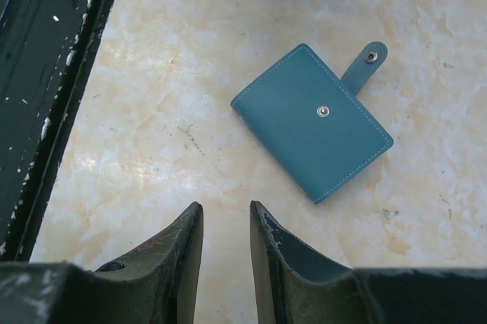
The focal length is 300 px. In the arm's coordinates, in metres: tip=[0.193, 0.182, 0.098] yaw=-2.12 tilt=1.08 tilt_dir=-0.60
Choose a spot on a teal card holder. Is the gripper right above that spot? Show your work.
Teal card holder: pixel (313, 125)
Going straight down, the gripper lands at: (216, 220)
Offset right in the image ≈ 0.070 m
Offset up in the image ≈ 0.069 m
Image right, in the arm's axes = (cos(yaw), sin(yaw)) = (cos(-2.12), sin(-2.12)) = (-0.522, -0.853)
Image up, in the arm's axes = (-sin(yaw), cos(yaw)) = (0.853, -0.522)
Move = offset right × image right + offset up × image up = 0.070 × (-0.522, -0.853) + 0.069 × (0.853, -0.522) = (0.022, -0.096) m
New position = tip + move = (0.193, 0.182) + (0.022, -0.096) = (0.215, 0.086) m
Distance to move = √(0.022² + (-0.096)²) = 0.098 m
Lined up (within 0.02 m)? 0.098 ≥ 0.02, so no
